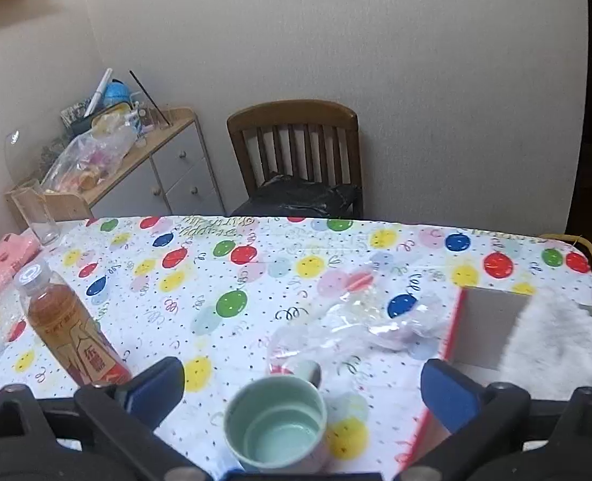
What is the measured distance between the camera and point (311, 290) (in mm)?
516

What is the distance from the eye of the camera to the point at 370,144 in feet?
4.025

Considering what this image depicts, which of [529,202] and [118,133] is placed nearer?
[118,133]

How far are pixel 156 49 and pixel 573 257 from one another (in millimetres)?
1312

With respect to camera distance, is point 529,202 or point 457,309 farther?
point 529,202

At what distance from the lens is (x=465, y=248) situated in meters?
0.524

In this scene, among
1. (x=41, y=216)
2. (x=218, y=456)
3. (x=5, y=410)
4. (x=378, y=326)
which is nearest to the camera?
(x=5, y=410)

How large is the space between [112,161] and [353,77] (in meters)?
0.723

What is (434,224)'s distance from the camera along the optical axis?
4.356 feet

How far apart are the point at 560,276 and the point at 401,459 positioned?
0.326m

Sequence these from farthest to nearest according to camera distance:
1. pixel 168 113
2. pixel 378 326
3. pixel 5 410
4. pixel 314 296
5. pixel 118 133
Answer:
pixel 168 113 > pixel 118 133 > pixel 314 296 > pixel 378 326 > pixel 5 410

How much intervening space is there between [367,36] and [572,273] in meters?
0.876

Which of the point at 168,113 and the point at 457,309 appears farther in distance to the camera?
the point at 168,113

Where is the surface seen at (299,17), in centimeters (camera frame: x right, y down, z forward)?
(0.7, -65.4, 104.0)

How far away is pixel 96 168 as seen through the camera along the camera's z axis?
3.104ft

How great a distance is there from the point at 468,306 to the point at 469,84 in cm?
93.4

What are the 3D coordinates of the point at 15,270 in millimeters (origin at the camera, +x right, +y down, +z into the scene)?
(-608, 53, 709)

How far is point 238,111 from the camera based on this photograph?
4.158 feet

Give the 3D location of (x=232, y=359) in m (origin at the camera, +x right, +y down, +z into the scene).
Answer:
(-0.074, 0.136, 0.443)

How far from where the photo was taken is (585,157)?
2126mm

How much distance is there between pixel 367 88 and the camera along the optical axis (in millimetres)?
1125

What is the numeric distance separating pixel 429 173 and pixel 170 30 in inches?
37.98

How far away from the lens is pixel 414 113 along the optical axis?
112.8 cm
